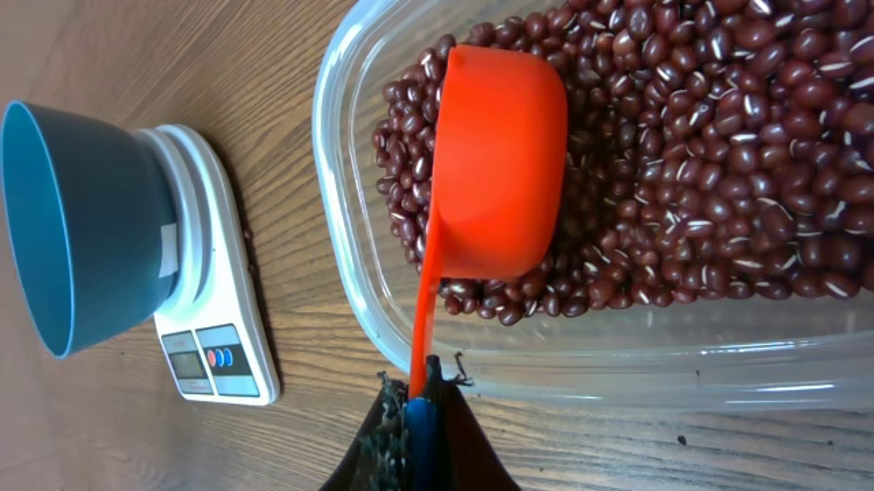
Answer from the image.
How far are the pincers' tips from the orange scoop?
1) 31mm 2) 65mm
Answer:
2)
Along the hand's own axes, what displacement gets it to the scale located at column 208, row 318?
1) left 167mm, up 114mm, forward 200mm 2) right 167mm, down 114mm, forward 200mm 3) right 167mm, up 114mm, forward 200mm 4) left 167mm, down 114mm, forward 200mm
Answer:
4)
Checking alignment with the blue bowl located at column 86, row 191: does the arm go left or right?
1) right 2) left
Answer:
2)
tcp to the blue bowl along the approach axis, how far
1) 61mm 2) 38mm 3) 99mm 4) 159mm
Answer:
4)
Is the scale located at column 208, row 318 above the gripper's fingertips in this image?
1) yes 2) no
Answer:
1)
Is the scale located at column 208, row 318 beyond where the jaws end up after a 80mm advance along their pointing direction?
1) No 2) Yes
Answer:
2)
